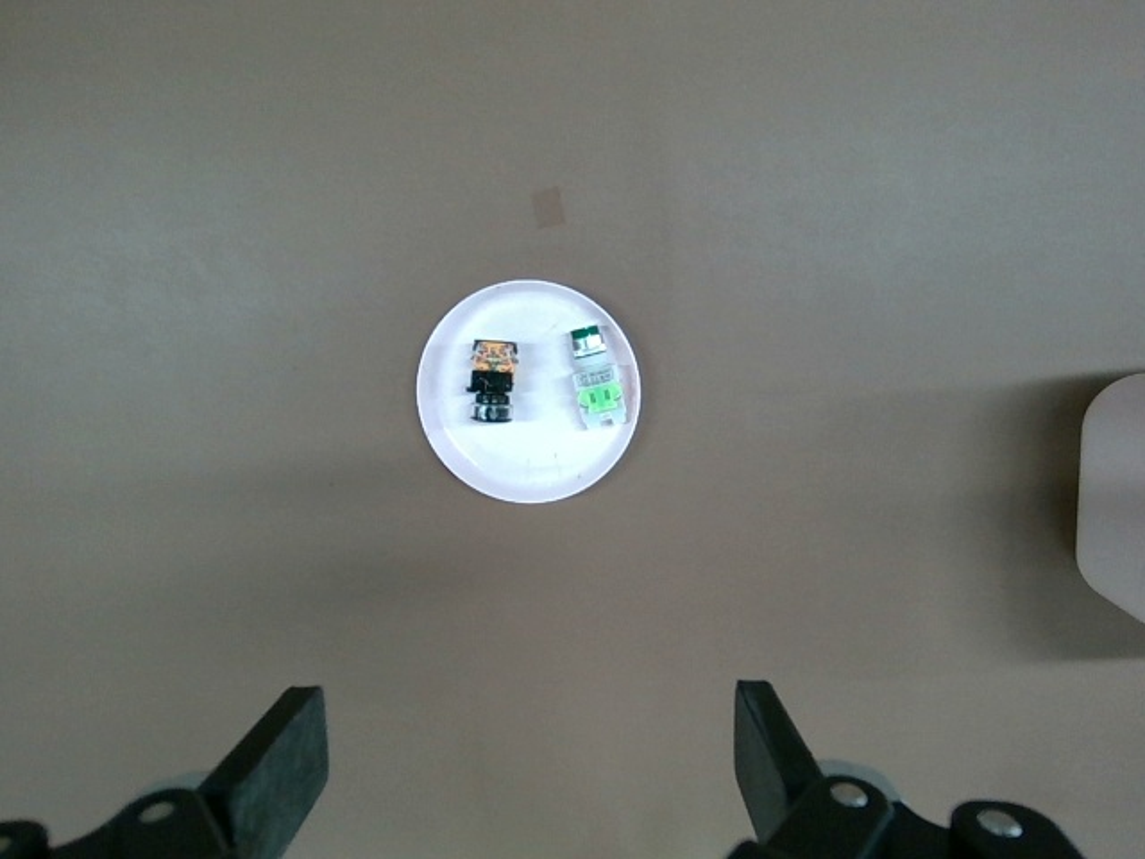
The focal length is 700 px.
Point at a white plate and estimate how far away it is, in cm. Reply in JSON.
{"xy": [539, 457], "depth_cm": 59.8}
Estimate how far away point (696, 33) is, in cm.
54.0
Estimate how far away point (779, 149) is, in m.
0.553
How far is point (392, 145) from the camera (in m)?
0.558
